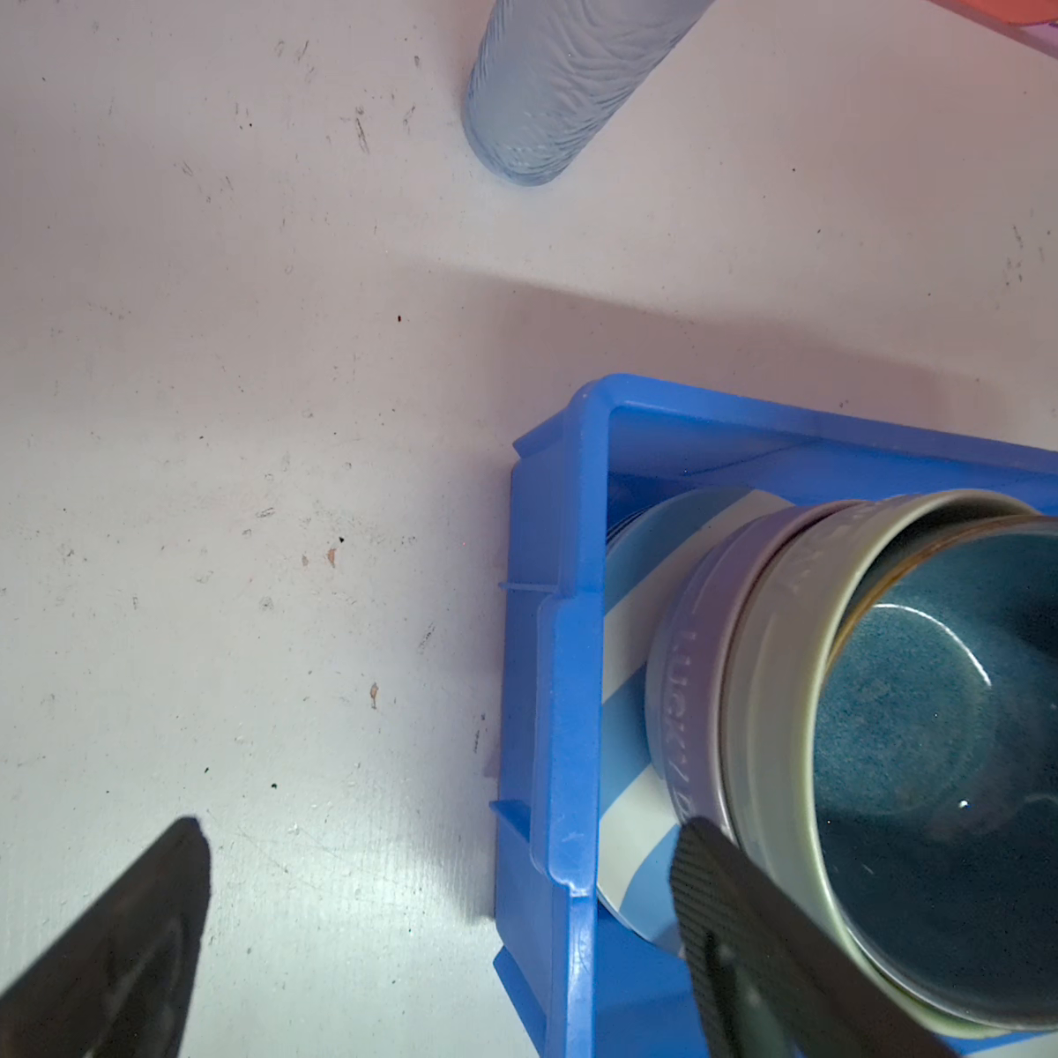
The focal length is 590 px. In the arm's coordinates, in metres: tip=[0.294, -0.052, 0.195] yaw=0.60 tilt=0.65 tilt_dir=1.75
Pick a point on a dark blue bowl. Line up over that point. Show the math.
Dark blue bowl: pixel (1039, 868)
Where the gripper would land: (314, 691)
Error right in the picture ≈ 0.229 m
Error up in the picture ≈ -0.049 m
Picture right, in the arm's axes = (cos(yaw), sin(yaw)) = (cos(0.60), sin(0.60)) = (0.825, 0.565)
Picture up, in the arm's axes = (-sin(yaw), cos(yaw)) = (-0.565, 0.825)
Move = error right × picture right + error up × picture up = 0.229 × (0.825, 0.565) + (-0.049) × (-0.565, 0.825) = (0.217, 0.089) m
Target = tip + move = (0.294, -0.052) + (0.217, 0.089) = (0.511, 0.037) m
Length of the move = √(0.217² + 0.089²) = 0.235 m
Lined up to begin with (within 0.02 m)? 0.235 ≥ 0.02, so no
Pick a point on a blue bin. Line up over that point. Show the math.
Blue bin: pixel (645, 438)
Where the gripper would land: (314, 691)
Error right in the picture ≈ 0.129 m
Error up in the picture ≈ 0.101 m
Picture right, in the arm's axes = (cos(yaw), sin(yaw)) = (cos(0.60), sin(0.60)) = (0.825, 0.565)
Picture up, in the arm's axes = (-sin(yaw), cos(yaw)) = (-0.565, 0.825)
Move = error right × picture right + error up × picture up = 0.129 × (0.825, 0.565) + 0.101 × (-0.565, 0.825) = (0.049, 0.156) m
Target = tip + move = (0.294, -0.052) + (0.049, 0.156) = (0.343, 0.104) m
Length of the move = √(0.049² + 0.156²) = 0.164 m
Lined up to begin with (within 0.02 m)? 0.164 ≥ 0.02, so no
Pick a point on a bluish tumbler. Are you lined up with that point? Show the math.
Bluish tumbler: pixel (569, 56)
Where the gripper would land: (314, 691)
Error right in the picture ≈ 0.088 m
Error up in the picture ≈ 0.242 m
Picture right, in the arm's axes = (cos(yaw), sin(yaw)) = (cos(0.60), sin(0.60)) = (0.825, 0.565)
Picture up, in the arm's axes = (-sin(yaw), cos(yaw)) = (-0.565, 0.825)
Move = error right × picture right + error up × picture up = 0.088 × (0.825, 0.565) + 0.242 × (-0.565, 0.825) = (-0.064, 0.249) m
Target = tip + move = (0.294, -0.052) + (-0.064, 0.249) = (0.230, 0.197) m
Length of the move = √((-0.064)² + 0.249²) = 0.257 m
Lined up (within 0.02 m)? 0.257 ≥ 0.02, so no
